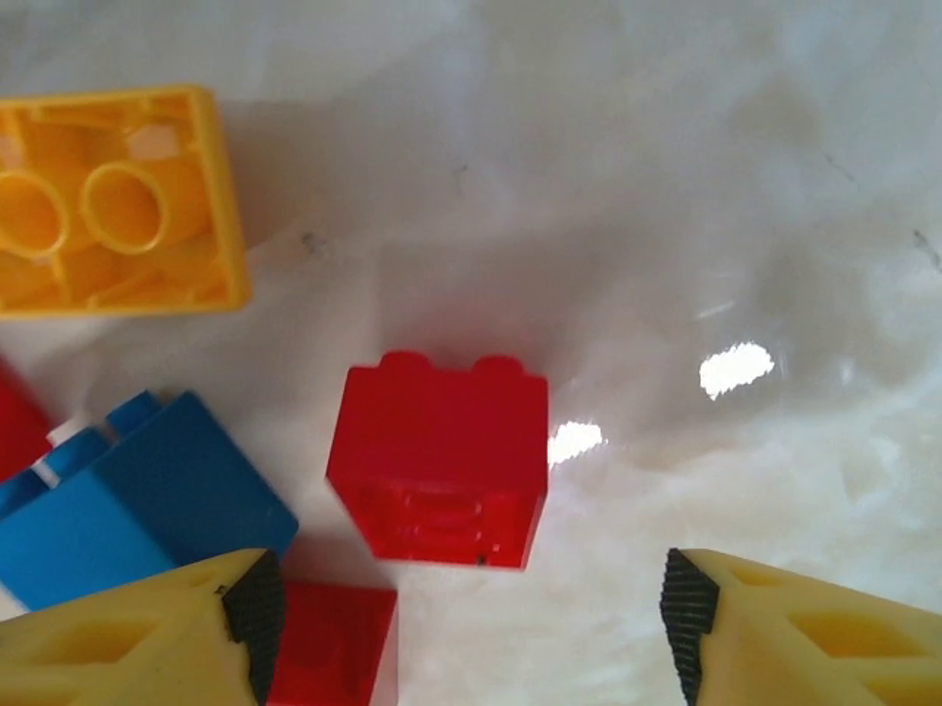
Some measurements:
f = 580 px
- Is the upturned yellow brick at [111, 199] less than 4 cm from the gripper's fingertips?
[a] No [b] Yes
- a
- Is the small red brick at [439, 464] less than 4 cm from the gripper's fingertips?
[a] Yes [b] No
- a
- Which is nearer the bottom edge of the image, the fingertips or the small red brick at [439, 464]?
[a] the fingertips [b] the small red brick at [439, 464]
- a
